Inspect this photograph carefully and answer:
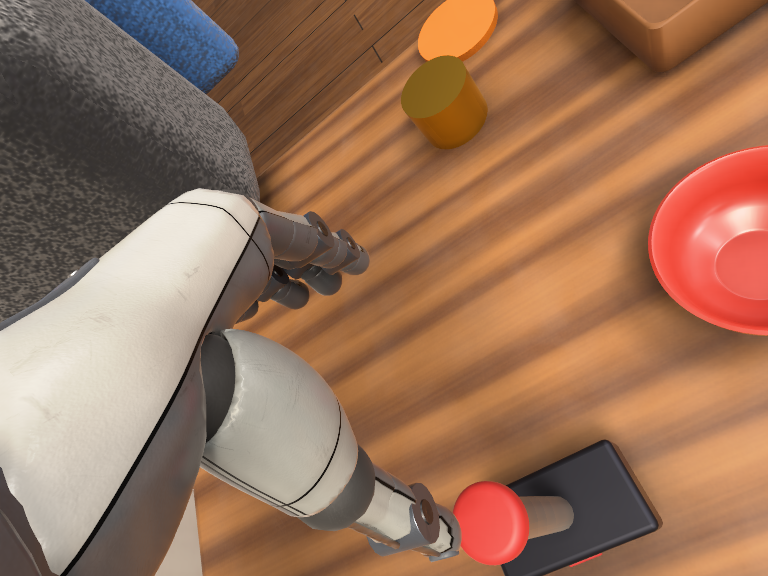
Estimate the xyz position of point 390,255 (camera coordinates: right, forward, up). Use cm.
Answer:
(0.6, 46.3, 3.0)

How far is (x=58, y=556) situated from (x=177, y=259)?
0.056 meters

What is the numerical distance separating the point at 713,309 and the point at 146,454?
0.319m

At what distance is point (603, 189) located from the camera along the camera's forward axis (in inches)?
14.65

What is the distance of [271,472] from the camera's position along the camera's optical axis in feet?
0.329

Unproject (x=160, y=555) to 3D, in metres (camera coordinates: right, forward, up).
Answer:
(-0.036, 0.079, -0.043)

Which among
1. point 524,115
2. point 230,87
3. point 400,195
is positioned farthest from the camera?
point 230,87

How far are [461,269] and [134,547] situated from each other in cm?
36.3

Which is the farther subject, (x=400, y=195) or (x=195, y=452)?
(x=400, y=195)

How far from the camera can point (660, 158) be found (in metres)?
0.357

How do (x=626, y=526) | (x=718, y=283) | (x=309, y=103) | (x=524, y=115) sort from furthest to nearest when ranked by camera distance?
1. (x=309, y=103)
2. (x=524, y=115)
3. (x=718, y=283)
4. (x=626, y=526)

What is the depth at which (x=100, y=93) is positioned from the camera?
0.402 m

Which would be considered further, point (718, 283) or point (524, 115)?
point (524, 115)

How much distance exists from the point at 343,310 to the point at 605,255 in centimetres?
23.4

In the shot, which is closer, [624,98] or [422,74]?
[624,98]

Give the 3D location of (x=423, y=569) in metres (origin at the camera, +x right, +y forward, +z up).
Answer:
(0.028, 0.351, -0.201)

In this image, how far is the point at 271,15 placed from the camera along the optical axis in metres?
2.343

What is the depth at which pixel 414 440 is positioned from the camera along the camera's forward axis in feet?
1.272

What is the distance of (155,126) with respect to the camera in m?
0.442

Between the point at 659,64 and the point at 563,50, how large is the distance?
0.092 m

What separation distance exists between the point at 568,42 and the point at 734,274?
25.1 cm

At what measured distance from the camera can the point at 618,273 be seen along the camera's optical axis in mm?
346

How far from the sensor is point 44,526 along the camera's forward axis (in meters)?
0.061
